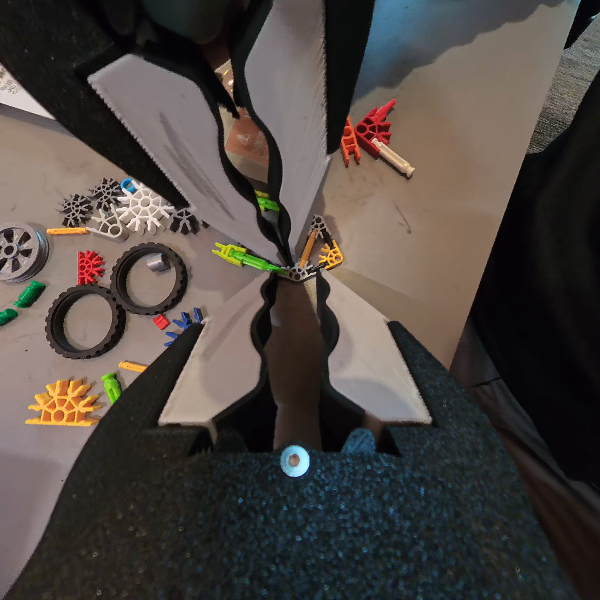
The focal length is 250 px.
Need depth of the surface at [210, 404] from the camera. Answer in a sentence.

The surface at [210, 404] is at a depth of 6.6 cm.

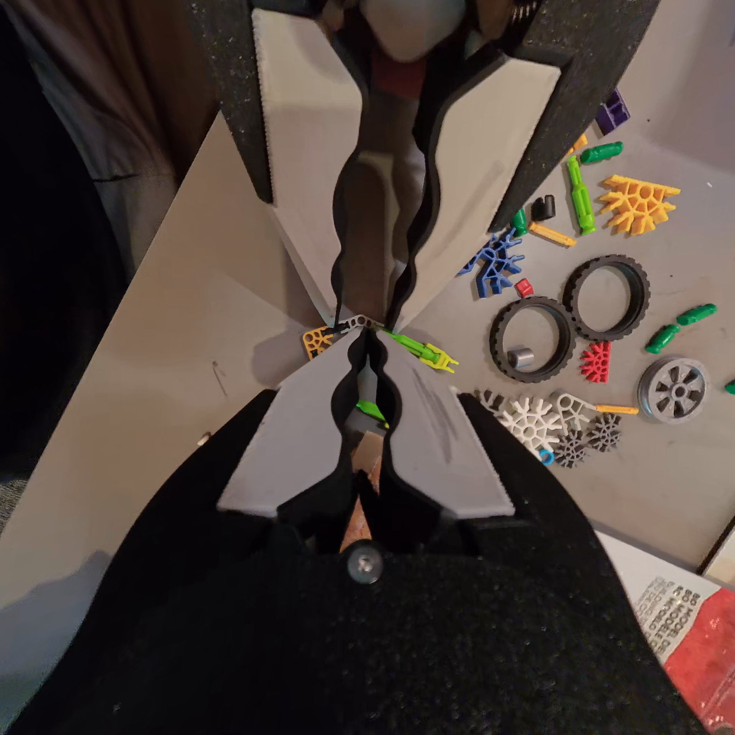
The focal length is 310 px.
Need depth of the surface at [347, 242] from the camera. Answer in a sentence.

The surface at [347, 242] is at a depth of 14.9 cm.

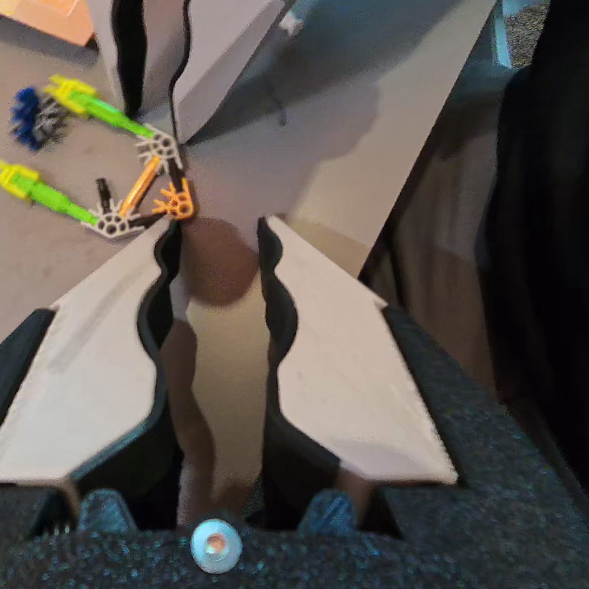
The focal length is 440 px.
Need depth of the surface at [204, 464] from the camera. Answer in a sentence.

The surface at [204, 464] is at a depth of 13.8 cm.

